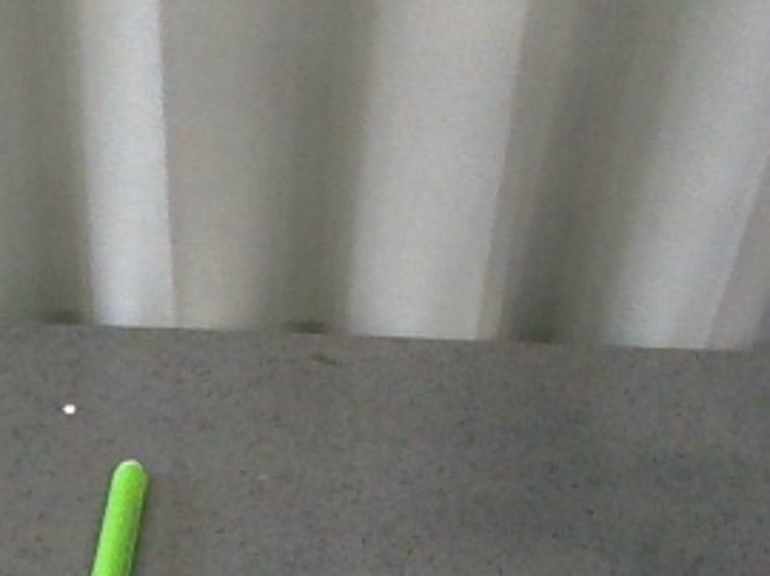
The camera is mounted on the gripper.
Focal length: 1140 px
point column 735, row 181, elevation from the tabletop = 111 mm
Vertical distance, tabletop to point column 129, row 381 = 0 mm
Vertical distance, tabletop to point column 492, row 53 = 173 mm
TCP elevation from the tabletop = 276 mm
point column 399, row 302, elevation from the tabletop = 18 mm
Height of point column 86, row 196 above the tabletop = 73 mm
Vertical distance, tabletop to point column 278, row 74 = 152 mm
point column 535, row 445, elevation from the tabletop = 0 mm
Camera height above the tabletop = 347 mm
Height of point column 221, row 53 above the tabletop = 167 mm
